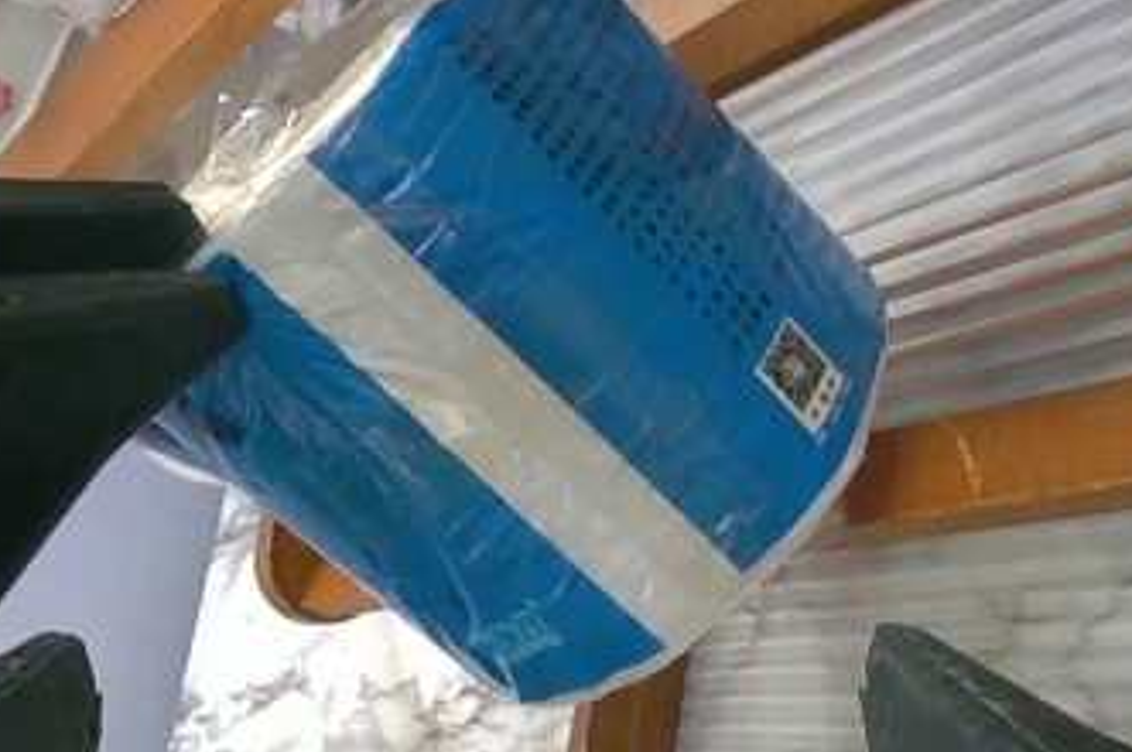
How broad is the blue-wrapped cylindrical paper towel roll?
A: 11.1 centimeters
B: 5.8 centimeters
A
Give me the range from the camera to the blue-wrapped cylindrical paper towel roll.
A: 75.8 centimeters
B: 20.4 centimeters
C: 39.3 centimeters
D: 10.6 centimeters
B
